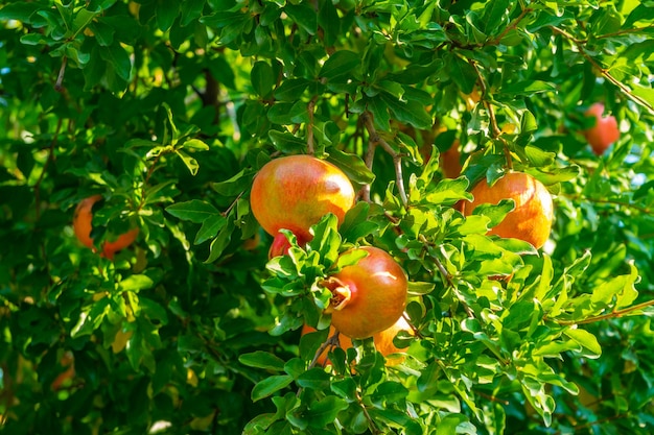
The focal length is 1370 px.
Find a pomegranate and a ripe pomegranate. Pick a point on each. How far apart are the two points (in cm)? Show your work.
Pomegranate: at (368, 294), depth ≈ 105.2 cm
Ripe pomegranate: at (377, 338), depth ≈ 116.8 cm
Offset in the image plane ≈ 4.5 cm
Depth offset = 116.8 - 105.2 = 11.6 cm
Distance = √(offset in the image plane² + depth offset²) = √(4.5² + 11.6²) = 12.4 cm
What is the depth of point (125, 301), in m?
1.415
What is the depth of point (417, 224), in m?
1.107
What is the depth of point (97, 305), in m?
1.384
